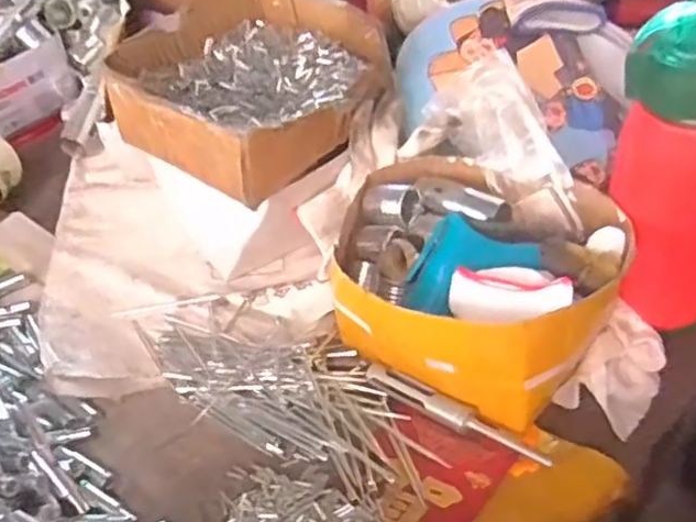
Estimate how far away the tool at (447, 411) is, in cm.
46.0
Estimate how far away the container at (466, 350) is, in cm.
47.1
